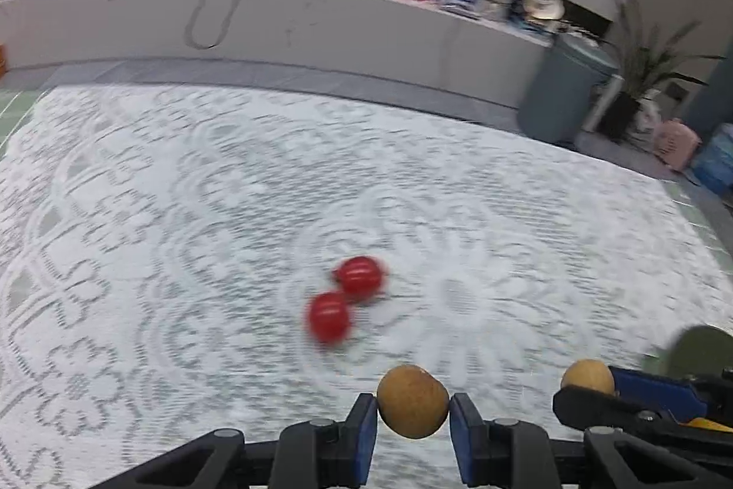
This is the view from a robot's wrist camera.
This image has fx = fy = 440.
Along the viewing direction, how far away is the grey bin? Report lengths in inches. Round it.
About 56 inches

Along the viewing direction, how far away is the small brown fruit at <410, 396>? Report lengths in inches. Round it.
About 6 inches

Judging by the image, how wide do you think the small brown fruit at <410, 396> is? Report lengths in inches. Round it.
About 1 inch

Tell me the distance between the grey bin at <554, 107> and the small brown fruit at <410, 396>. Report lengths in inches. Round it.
About 61 inches

